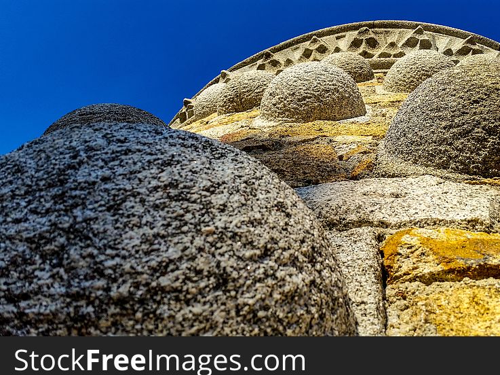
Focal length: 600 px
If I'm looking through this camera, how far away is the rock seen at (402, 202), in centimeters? about 111.1 centimeters
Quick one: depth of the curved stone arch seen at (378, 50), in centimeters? about 359.1 centimeters
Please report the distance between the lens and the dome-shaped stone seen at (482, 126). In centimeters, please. about 121.5 centimeters
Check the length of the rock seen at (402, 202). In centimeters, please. about 37.2 centimeters
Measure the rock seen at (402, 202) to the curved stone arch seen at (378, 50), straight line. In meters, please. about 2.645 meters
